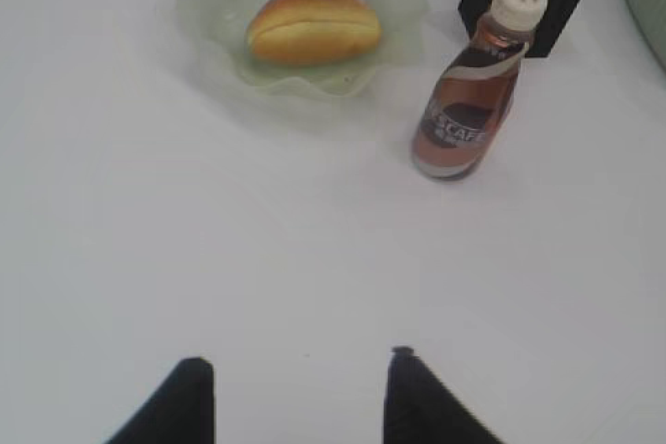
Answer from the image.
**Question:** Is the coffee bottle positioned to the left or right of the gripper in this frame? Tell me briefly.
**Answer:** Right, I think.

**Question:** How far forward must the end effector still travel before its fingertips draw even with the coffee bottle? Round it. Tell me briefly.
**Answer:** 14 inches ahead.

